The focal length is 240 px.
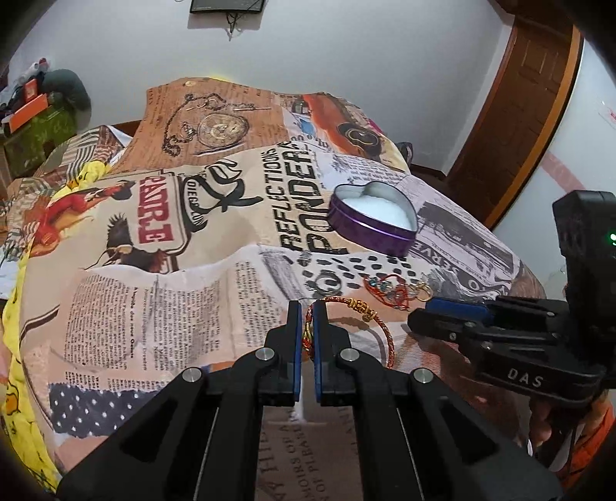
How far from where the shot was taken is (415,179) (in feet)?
1.285

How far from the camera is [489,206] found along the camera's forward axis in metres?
1.511

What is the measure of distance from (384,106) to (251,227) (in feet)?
5.522

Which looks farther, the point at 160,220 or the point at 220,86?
the point at 220,86

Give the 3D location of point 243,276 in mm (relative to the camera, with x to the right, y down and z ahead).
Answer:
(-47, 20, 168)

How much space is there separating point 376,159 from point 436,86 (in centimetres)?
140.3

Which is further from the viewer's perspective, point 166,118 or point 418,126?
point 418,126

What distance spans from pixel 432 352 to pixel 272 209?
0.192 metres

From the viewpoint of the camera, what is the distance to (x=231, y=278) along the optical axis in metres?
0.167

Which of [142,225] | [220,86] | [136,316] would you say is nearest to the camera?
[136,316]

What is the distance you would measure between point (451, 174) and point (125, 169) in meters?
2.372

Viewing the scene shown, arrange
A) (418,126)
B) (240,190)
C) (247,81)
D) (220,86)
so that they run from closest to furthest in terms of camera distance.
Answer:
(240,190), (220,86), (247,81), (418,126)

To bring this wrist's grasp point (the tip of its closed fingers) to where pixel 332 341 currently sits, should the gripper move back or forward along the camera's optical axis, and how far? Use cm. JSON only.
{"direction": "back", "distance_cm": 4.1}

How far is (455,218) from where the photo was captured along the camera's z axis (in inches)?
12.10

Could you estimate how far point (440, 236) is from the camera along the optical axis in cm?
27.1

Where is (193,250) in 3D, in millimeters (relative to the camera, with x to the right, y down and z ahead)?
(-107, 2, 202)

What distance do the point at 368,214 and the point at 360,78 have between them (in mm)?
1484

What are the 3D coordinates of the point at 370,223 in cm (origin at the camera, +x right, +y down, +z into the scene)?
(5.9, -2.4, 22.2)

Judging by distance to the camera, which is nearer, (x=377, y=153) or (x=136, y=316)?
(x=136, y=316)

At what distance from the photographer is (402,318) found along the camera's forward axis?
16.8 cm

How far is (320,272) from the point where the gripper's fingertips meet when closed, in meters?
0.068

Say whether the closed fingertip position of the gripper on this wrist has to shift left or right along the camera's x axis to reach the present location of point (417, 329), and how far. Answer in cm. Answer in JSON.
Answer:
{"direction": "right", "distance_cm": 7.7}

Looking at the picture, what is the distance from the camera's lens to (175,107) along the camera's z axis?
449 mm

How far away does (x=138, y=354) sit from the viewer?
0.121 m

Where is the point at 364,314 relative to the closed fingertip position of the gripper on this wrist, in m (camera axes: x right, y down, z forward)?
(0.040, 0.012, 0.032)

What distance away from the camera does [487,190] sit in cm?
151.3

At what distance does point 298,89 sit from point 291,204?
53.14 inches
